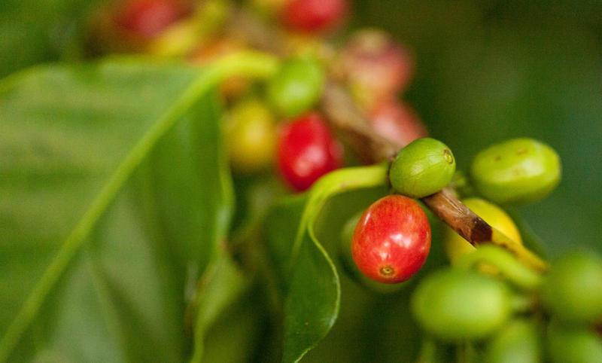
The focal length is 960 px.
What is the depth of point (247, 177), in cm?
24.3
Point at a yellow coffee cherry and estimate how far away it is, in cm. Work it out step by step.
Pixel: (488, 217)
Opposite edges: (445, 247), (506, 213)
Span in the image = √((506 - 445)² + (247 - 213)²) = 70 px
True span ≈ 1.2 cm
Distance = focal length · true span / span in the image = 960 · 1.2 / 70 = 16.5 cm
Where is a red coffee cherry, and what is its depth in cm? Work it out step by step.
Pixel: (391, 239)
Opposite edges: (376, 280), (407, 197)
Span in the image = √((407 - 376)² + (280 - 197)²) = 89 px
True span ≈ 1.4 cm
Distance = focal length · true span / span in the image = 960 · 1.4 / 89 = 15.1 cm
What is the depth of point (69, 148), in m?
0.20
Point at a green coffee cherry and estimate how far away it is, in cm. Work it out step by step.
Pixel: (461, 305)
Opposite edges: (411, 303), (510, 306)
Span in the image = √((510 - 411)² + (306 - 303)²) = 99 px
True span ≈ 1.4 cm
Distance = focal length · true span / span in the image = 960 · 1.4 / 99 = 13.6 cm
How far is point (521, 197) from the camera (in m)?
0.17
